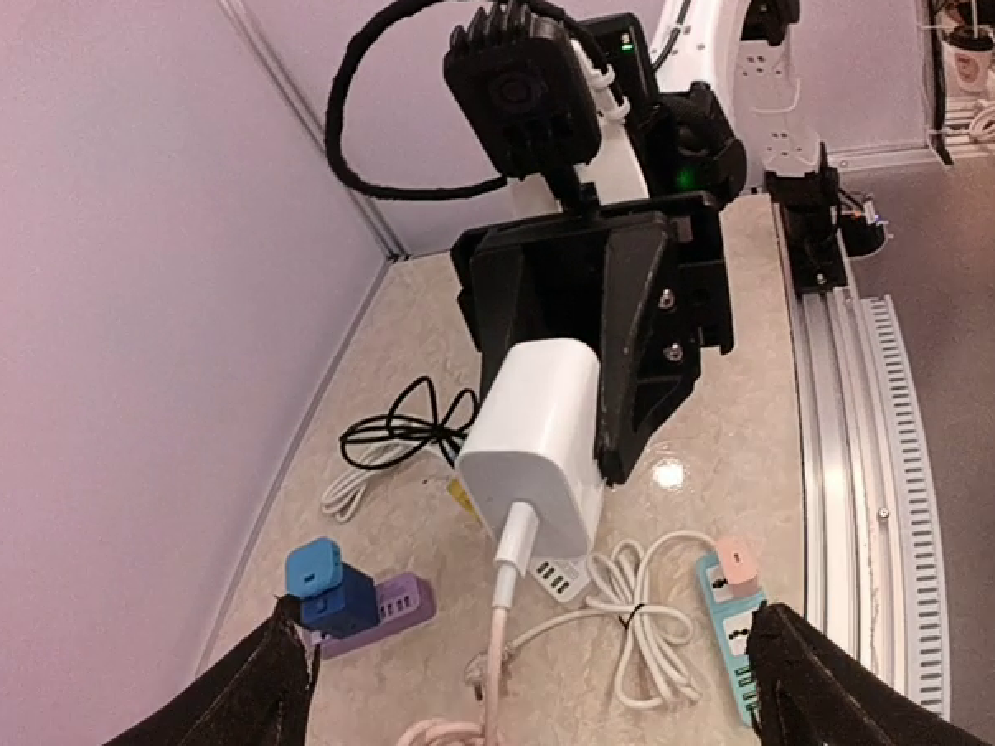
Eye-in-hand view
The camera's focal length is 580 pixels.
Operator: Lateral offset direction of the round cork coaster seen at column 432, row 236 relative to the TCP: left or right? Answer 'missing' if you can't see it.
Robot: missing
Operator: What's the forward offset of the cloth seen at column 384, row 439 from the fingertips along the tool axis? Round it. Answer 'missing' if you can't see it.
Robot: missing
